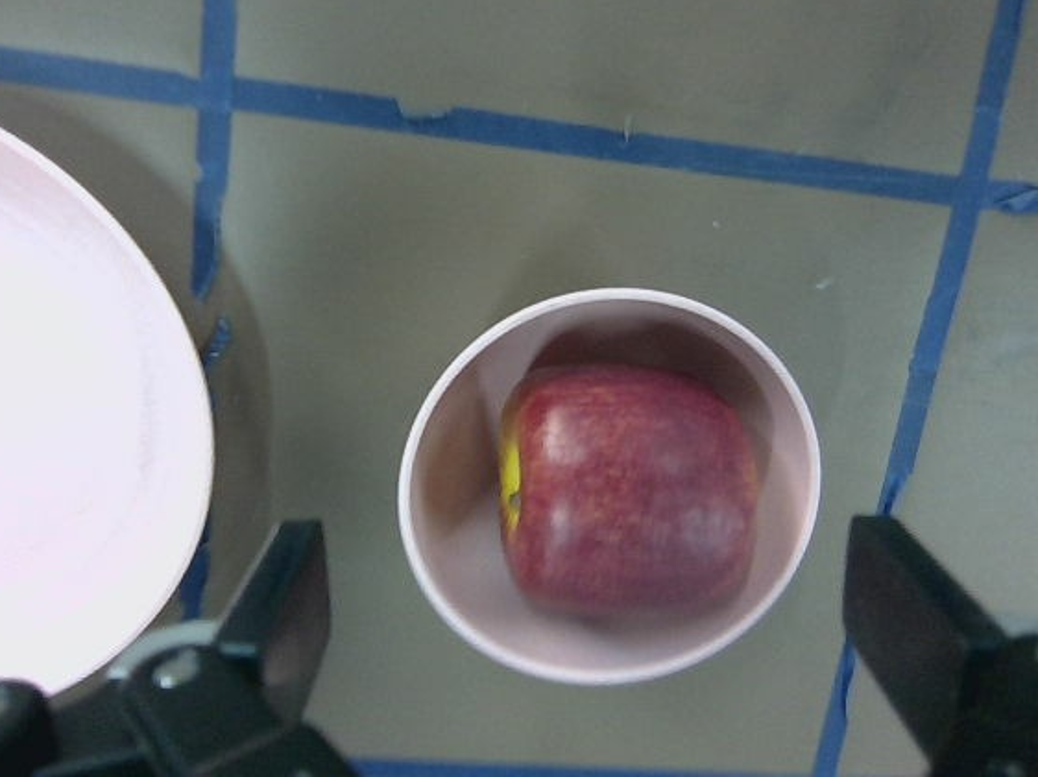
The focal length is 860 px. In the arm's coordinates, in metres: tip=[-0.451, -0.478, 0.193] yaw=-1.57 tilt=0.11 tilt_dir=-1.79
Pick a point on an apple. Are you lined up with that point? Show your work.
Apple: pixel (627, 467)
Spot straight below the gripper: (540, 414)
Gap right in the picture ≈ 0.022 m
Gap up in the picture ≈ -0.012 m
Picture right, in the arm's axes = (cos(yaw), sin(yaw)) = (cos(-1.57), sin(-1.57)) = (0.001, -1.000)
Picture up, in the arm's axes = (-sin(yaw), cos(yaw)) = (1.000, 0.001)
Move = gap right × picture right + gap up × picture up = 0.022 × (0.001, -1.000) + (-0.012) × (1.000, 0.001) = (-0.012, -0.022) m
New position = tip + move = (-0.451, -0.478) + (-0.012, -0.022) = (-0.463, -0.500) m
Distance to move = √((-0.012)² + (-0.022)²) = 0.025 m
Lined up (within 0.02 m)? 0.025 ≥ 0.02, so no
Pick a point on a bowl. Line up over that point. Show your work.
Bowl: pixel (636, 325)
Spot straight below the gripper: (540, 414)
Gap right in the picture ≈ 0.033 m
Gap up in the picture ≈ 0.016 m
Picture right, in the arm's axes = (cos(yaw), sin(yaw)) = (cos(-1.57), sin(-1.57)) = (0.001, -1.000)
Picture up, in the arm's axes = (-sin(yaw), cos(yaw)) = (1.000, 0.001)
Move = gap right × picture right + gap up × picture up = 0.033 × (0.001, -1.000) + 0.016 × (1.000, 0.001) = (0.016, -0.033) m
New position = tip + move = (-0.451, -0.478) + (0.016, -0.033) = (-0.435, -0.511) m
Distance to move = √(0.016² + (-0.033)²) = 0.037 m
Lined up before moving (within 0.02 m)? 0.037 ≥ 0.02, so no
